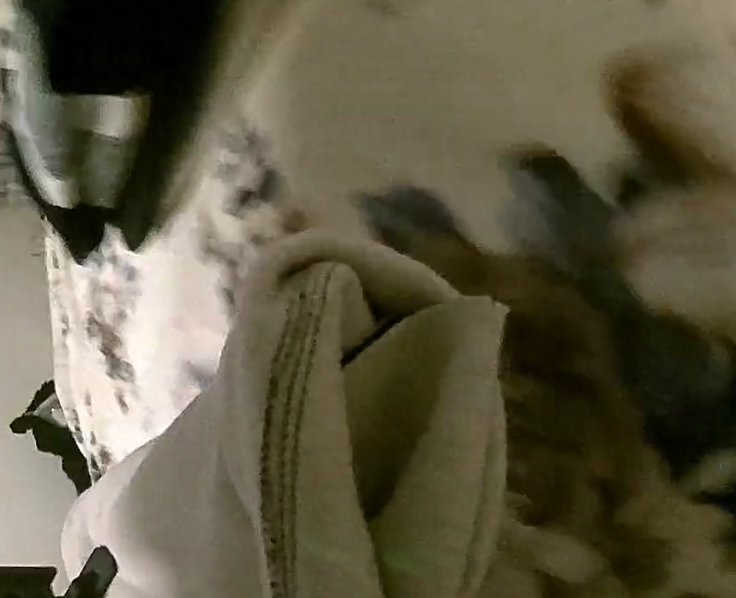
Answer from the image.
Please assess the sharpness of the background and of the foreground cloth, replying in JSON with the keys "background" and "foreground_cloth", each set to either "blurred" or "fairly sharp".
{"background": "blurred", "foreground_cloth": "fairly sharp"}

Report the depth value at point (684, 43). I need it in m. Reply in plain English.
From the lens, point (684, 43) is about 0.135 m away.

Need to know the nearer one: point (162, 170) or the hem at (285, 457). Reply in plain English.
Depth-wise, of point (162, 170) and the hem at (285, 457), the nearer is the hem at (285, 457).

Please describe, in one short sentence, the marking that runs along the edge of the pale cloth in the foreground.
Parallel rows of dark stitching run along the edge of the cloth.

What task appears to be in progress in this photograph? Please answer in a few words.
Handling or folding fabric.

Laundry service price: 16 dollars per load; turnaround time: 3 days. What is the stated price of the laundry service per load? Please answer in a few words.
16 dollars per load

